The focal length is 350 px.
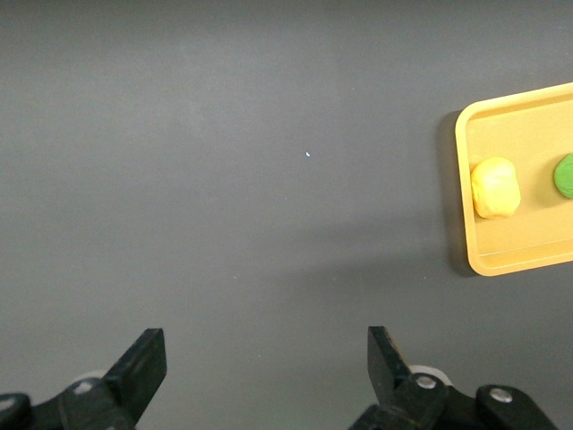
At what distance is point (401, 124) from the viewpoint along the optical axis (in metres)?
0.509

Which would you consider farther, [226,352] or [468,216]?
[226,352]

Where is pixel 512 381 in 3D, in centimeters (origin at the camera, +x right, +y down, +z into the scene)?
(38.2, 27.8, 58.9)

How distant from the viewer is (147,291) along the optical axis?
55.4 cm

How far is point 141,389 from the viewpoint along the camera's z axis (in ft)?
0.414

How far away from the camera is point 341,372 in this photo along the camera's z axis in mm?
583

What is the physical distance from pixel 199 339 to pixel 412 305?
35.3cm

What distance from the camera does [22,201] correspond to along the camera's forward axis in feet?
1.719

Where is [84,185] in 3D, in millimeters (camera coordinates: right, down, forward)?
(-310, -50, 521)

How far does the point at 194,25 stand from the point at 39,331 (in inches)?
21.26

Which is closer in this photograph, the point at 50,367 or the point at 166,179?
the point at 166,179

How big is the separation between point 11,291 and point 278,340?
43.7 centimetres

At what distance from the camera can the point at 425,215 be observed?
53.5 centimetres

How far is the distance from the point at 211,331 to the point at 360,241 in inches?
11.12

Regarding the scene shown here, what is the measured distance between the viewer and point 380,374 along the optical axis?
0.425 ft

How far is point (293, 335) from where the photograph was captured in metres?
0.570

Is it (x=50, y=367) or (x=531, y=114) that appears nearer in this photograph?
(x=531, y=114)

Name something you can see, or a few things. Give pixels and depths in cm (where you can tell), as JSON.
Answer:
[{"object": "potato", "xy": [494, 187], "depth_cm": 48.2}, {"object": "apple", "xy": [564, 175]}, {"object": "tray", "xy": [501, 263], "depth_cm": 53.3}]
